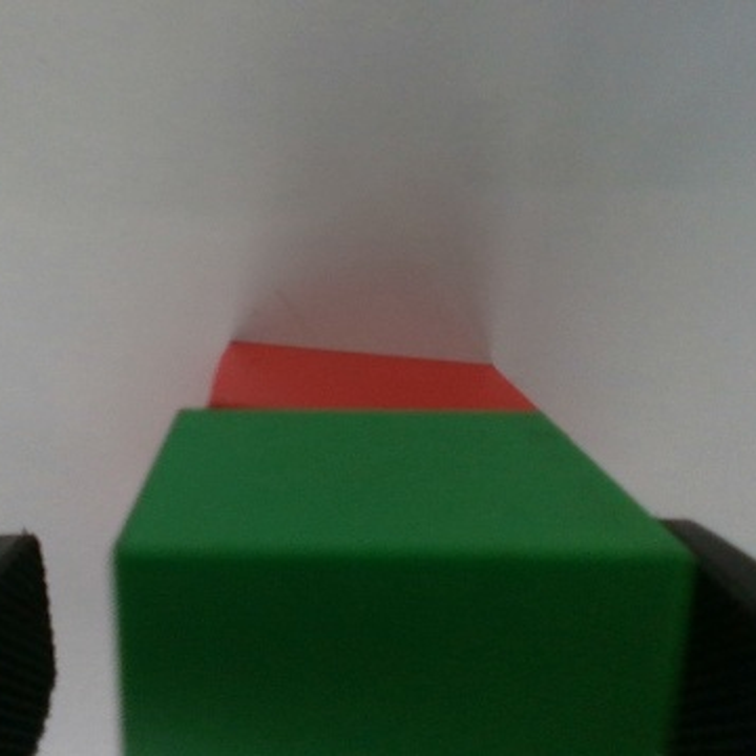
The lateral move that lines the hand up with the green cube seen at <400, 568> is 0.3 centimetres to the right.
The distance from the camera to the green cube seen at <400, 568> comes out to 8.9 centimetres.
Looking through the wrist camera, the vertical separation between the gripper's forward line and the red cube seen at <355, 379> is 1.6 centimetres up.
